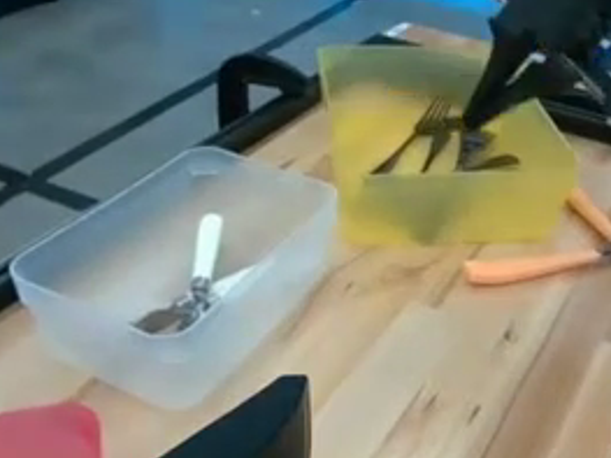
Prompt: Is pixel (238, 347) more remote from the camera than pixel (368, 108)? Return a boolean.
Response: False

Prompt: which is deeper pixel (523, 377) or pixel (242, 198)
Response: Pixel (242, 198).

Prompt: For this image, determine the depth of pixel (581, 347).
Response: About 481 millimetres.

